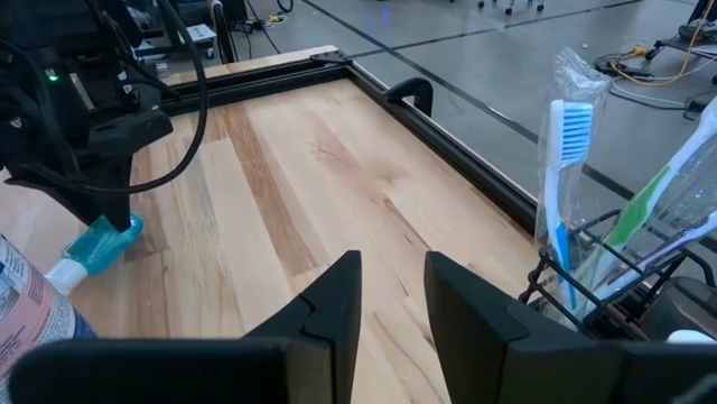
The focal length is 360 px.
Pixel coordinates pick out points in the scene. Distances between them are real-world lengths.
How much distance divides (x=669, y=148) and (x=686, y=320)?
232.2cm

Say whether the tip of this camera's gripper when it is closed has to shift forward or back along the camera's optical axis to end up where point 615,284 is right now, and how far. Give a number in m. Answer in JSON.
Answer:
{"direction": "forward", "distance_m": 0.085}

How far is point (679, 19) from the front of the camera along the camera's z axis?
3.431m

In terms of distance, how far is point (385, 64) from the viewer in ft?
9.513

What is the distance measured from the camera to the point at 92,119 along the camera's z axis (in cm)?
30.2

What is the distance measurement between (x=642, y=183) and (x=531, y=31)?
225.5 centimetres

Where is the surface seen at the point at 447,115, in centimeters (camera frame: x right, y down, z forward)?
(55.5, -54.5, 227.0)

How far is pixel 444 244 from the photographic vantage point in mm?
345

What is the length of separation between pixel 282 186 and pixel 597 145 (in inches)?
83.12

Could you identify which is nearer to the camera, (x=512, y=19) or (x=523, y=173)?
(x=523, y=173)

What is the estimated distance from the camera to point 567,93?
5.75 inches

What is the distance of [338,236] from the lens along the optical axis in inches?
14.00

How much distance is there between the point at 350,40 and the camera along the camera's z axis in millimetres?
3329

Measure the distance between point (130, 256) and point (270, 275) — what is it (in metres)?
0.140

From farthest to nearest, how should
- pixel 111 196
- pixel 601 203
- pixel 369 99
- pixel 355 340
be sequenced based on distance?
pixel 601 203 → pixel 369 99 → pixel 111 196 → pixel 355 340

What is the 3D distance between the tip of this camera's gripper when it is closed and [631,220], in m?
0.171

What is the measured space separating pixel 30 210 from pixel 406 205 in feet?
1.334

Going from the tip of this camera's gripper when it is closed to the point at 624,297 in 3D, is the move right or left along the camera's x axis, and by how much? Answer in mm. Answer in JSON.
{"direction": "right", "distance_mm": 130}

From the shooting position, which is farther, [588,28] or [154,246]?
[588,28]

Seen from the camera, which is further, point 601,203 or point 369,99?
point 601,203

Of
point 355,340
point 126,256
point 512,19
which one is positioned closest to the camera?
point 355,340

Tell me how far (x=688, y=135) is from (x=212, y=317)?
2.648 m

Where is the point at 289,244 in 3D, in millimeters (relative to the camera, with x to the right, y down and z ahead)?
(-66, 40, 349)

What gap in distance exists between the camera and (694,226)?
7.39 inches

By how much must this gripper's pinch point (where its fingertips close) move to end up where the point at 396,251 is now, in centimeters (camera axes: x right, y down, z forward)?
(2.4, 2.7, 23.0)

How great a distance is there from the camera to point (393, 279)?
0.315 m

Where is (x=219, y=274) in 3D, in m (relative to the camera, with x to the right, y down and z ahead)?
(-0.124, 0.064, 0.323)
